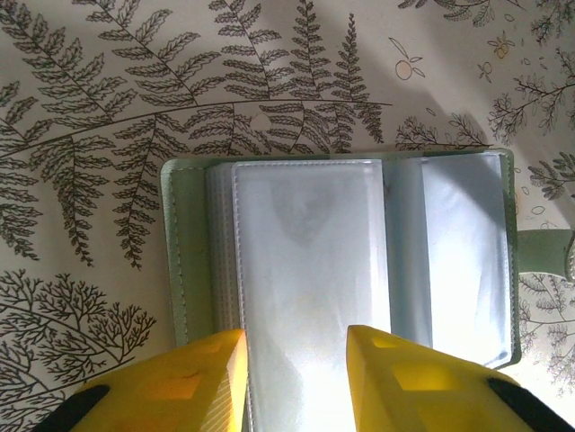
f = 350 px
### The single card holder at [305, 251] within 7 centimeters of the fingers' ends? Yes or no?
yes

